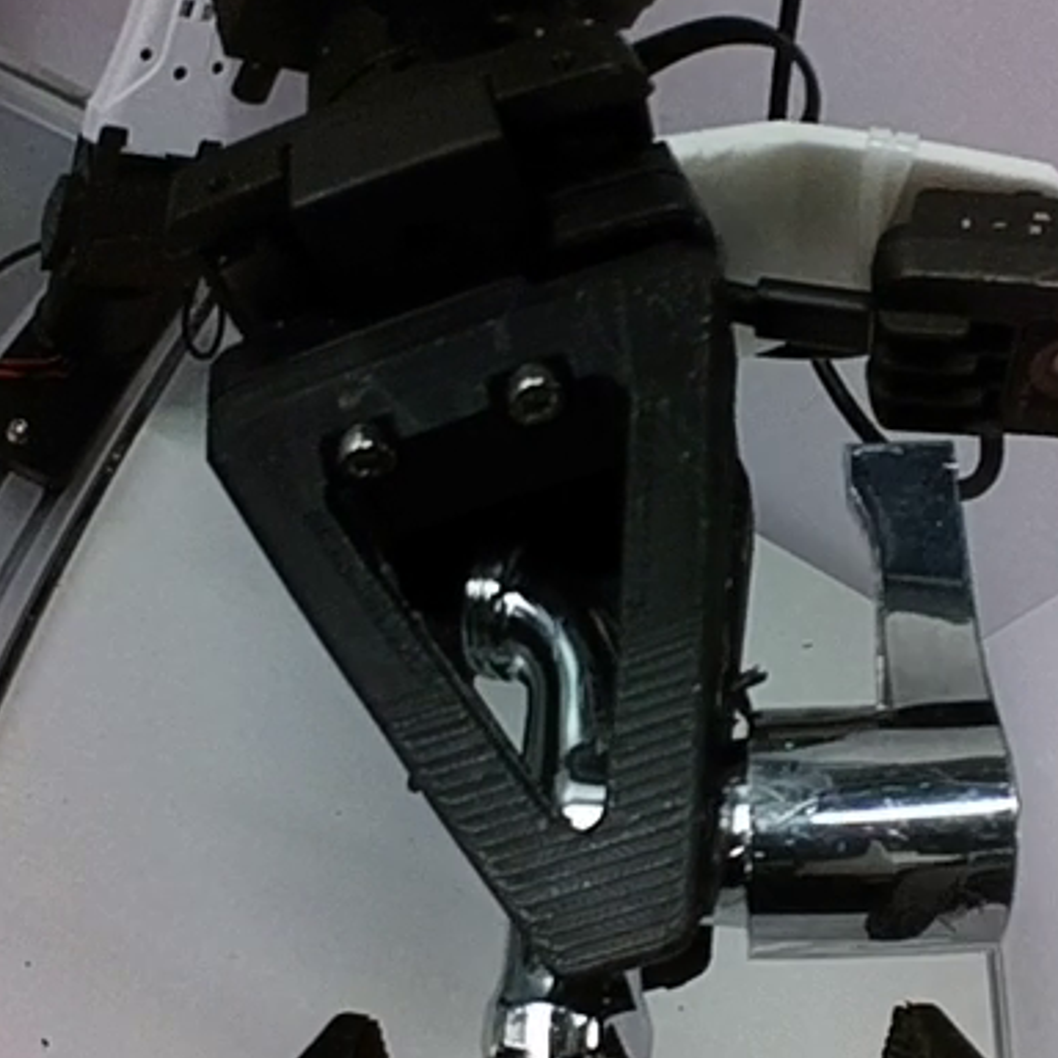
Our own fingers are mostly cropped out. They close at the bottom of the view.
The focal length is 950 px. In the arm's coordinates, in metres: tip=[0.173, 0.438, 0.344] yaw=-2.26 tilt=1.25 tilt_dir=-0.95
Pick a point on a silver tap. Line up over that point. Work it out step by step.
Silver tap: pixel (883, 836)
Going straight down, the gripper lands at: (658, 1049)
Error right in the picture ~ 0.007 m
Error up in the picture ~ 0.018 m
Picture right, in the arm's axes = (cos(yaw), sin(yaw)) = (cos(-2.26), sin(-2.26)) = (-0.636, -0.772)
Picture up, in the arm's axes = (-sin(yaw), cos(yaw)) = (0.772, -0.636)
Move = error right * picture right + error up * picture up = 0.007 * (-0.636, -0.772) + 0.018 * (0.772, -0.636) = (0.009, -0.017) m
Target = tip + move = (0.173, 0.438) + (0.009, -0.017) = (0.182, 0.421) m
Distance to move = sqrt(0.009**2 + (-0.017)**2) = 0.019 m
Lined up before moving (within 0.02 m)? 0.019 < 0.02, so yes
